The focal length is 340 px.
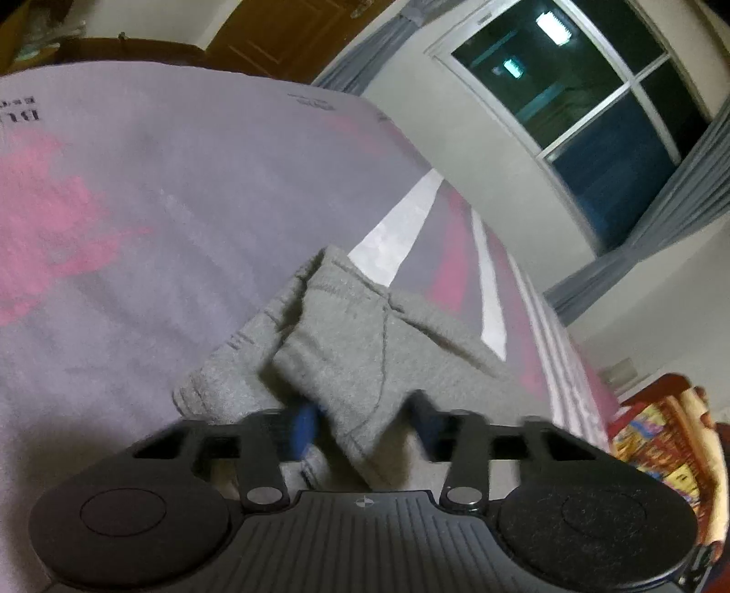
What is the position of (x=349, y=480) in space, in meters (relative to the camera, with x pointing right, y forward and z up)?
(-0.007, 0.126, -0.067)

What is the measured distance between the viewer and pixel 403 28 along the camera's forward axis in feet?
3.800

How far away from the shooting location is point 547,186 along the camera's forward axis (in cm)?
153.1

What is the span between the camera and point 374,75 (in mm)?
1353

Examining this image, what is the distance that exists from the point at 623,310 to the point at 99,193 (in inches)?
94.19

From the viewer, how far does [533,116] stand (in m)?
1.398

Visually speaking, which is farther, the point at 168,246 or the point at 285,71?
the point at 285,71

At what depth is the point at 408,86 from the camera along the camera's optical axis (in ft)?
4.604

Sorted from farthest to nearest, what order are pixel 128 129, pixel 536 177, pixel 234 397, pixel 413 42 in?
pixel 536 177
pixel 413 42
pixel 128 129
pixel 234 397

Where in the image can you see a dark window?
[589, 101]

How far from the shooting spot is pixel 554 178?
1507 mm

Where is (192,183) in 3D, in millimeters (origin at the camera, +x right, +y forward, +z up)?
(-110, 183, 83)

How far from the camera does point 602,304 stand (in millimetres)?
1738

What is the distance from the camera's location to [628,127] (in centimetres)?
124.2

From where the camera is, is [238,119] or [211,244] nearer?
[211,244]

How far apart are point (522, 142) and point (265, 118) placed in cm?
164.0

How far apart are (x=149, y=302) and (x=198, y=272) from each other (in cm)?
3.3

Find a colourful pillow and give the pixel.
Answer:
(671, 438)

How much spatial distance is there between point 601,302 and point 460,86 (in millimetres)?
1493
